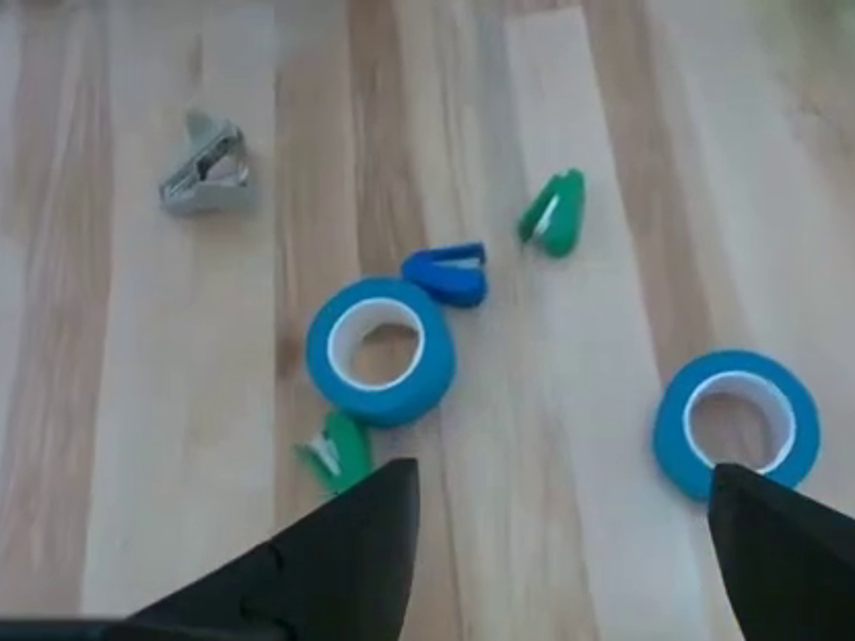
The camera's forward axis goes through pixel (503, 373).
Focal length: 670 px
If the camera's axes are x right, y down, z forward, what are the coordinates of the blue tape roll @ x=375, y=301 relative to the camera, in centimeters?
(-5.6, -3.1, 29.3)
